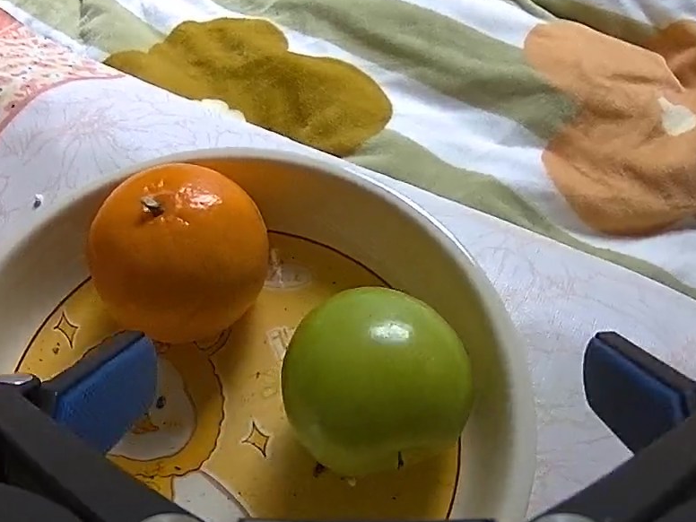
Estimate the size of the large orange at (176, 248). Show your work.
Actual span ≈ 5.9 cm
Edge pixels: (142, 171), (215, 334)
Span in the image = √((215 - 142)² + (334 - 171)²) = 179 px
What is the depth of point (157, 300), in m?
0.200
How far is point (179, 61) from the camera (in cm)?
61.1
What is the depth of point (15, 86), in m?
0.332
